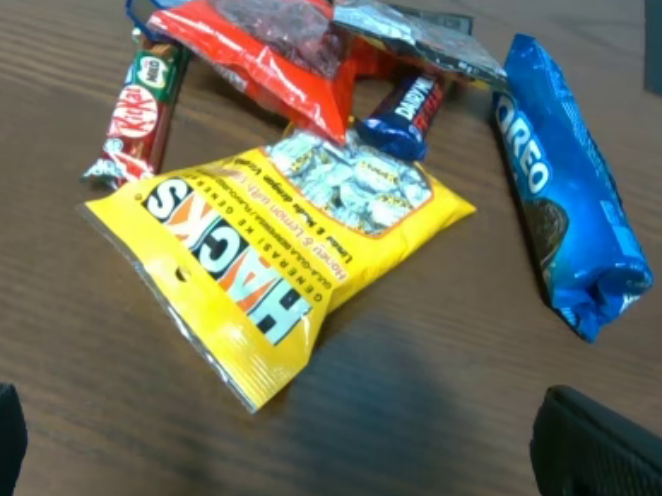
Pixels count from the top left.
- To push the KitKat bar toward the blue Oreo pack, should I put my hand on the right or left side of the KitKat bar, as seen from the camera?
- Left
- Suppose the KitKat bar is pushed on its right side, camera view. Does it slide toward the blue Oreo pack?
- No
